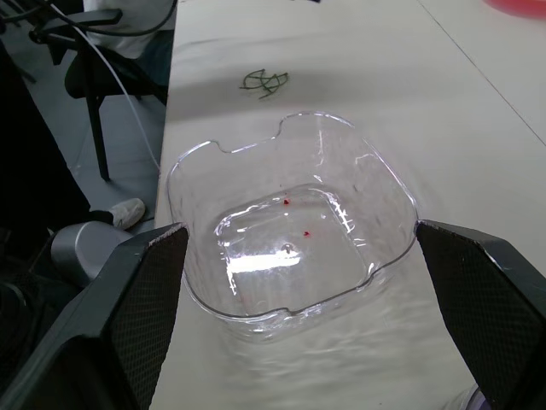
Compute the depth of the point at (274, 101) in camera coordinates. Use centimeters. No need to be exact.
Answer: 41 centimeters
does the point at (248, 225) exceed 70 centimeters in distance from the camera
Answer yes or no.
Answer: no
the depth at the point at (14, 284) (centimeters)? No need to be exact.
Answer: 34 centimeters
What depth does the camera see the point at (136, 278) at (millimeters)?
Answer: 65 millimeters
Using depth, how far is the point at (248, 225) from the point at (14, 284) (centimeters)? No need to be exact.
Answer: 26 centimeters
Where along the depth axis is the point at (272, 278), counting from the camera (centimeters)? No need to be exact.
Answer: 27 centimeters
